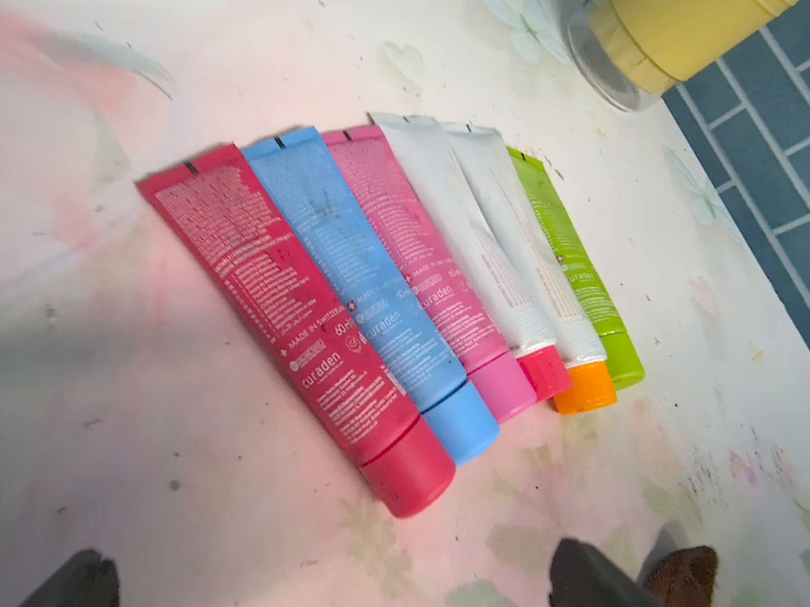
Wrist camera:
Q: Please find the distance between the blue tube at pixel (x=321, y=208) and the gripper's fingertips.
A: Close to 14 cm.
Q: what is distance of the red tube at pixel (x=290, y=316) to the camera
A: It's about 18 cm away.
Q: Operator question: is the red tube at pixel (x=290, y=316) on the right of the gripper?
A: nope
